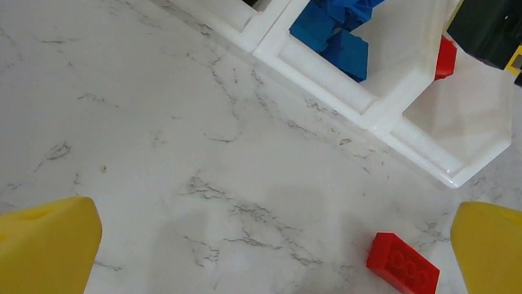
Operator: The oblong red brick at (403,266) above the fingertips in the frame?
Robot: no
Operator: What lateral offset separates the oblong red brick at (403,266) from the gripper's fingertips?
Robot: 105 millimeters to the right
